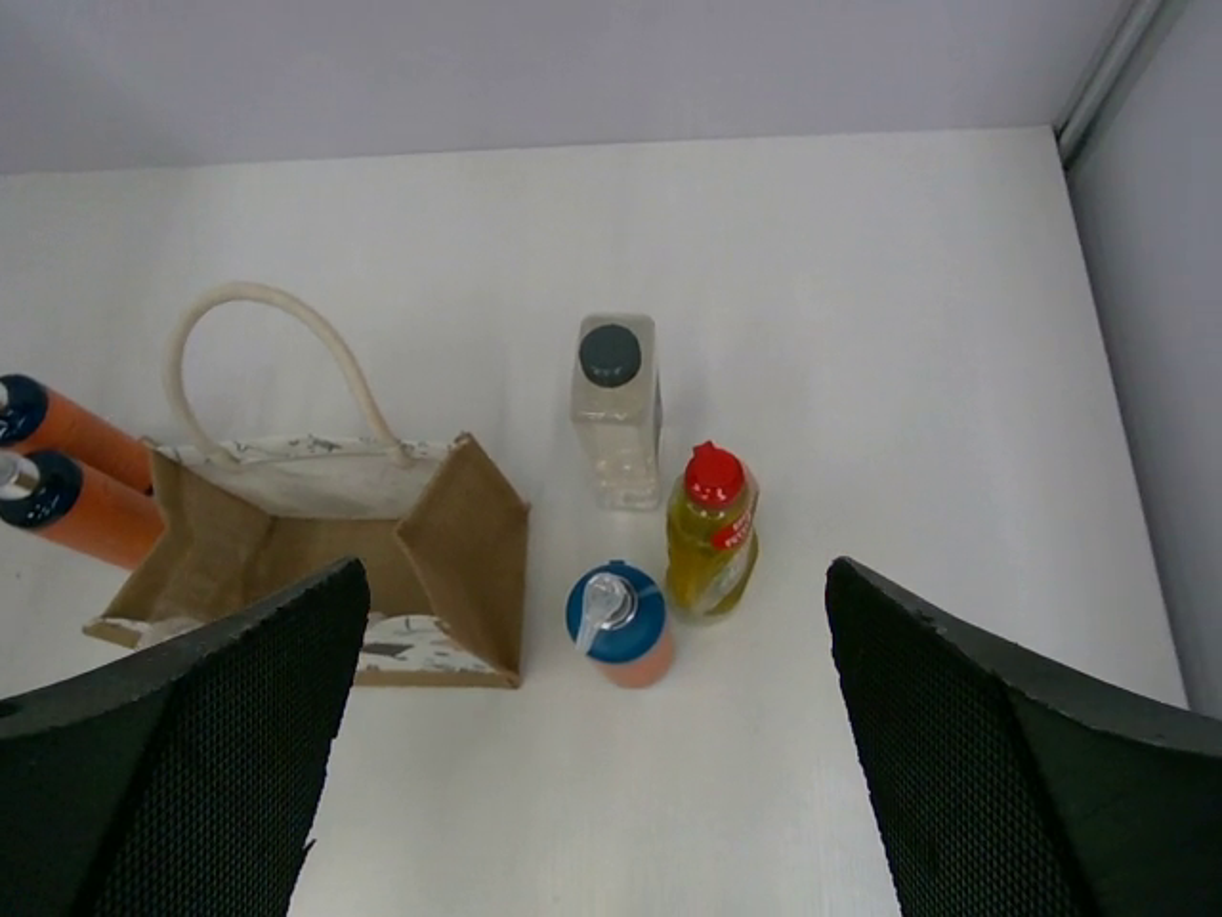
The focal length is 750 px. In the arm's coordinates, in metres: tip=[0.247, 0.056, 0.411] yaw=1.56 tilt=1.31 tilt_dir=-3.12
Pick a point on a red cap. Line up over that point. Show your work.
Red cap: at (715, 478)
Spot straight below the gripper: (667, 741)
Gap right in the image ~ 0.034 m
Gap up in the image ~ 0.103 m
Image right, in the arm's axes = (cos(yaw), sin(yaw)) = (cos(1.56), sin(1.56)) = (0.011, 1.000)
Image up, in the arm's axes = (-sin(yaw), cos(yaw)) = (-1.000, 0.011)
Move = gap right * image right + gap up * image up = 0.034 * (0.011, 1.000) + 0.103 * (-1.000, 0.011) = (-0.103, 0.035) m
Goal = tip + move = (0.247, 0.056) + (-0.103, 0.035) = (0.144, 0.091) m
Distance to move = sqrt((-0.103)**2 + 0.035**2) = 0.109 m
Lined up before the move (within 0.02 m)? 0.109 >= 0.02, so no
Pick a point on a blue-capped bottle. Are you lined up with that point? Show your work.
Blue-capped bottle: at (617, 606)
Spot straight below the gripper: (667, 741)
Gap right in the image ~ -0.017 m
Gap up in the image ~ 0.049 m
Image right, in the arm's axes = (cos(yaw), sin(yaw)) = (cos(1.56), sin(1.56)) = (0.011, 1.000)
Image up, in the arm's axes = (-sin(yaw), cos(yaw)) = (-1.000, 0.011)
Move = gap right * image right + gap up * image up = -0.017 * (0.011, 1.000) + 0.049 * (-1.000, 0.011) = (-0.049, -0.016) m
Goal = tip + move = (0.247, 0.056) + (-0.049, -0.016) = (0.198, 0.040) m
Distance to move = sqrt((-0.049)**2 + (-0.016)**2) = 0.052 m
Lined up (within 0.02 m)? 0.052 >= 0.02, so no
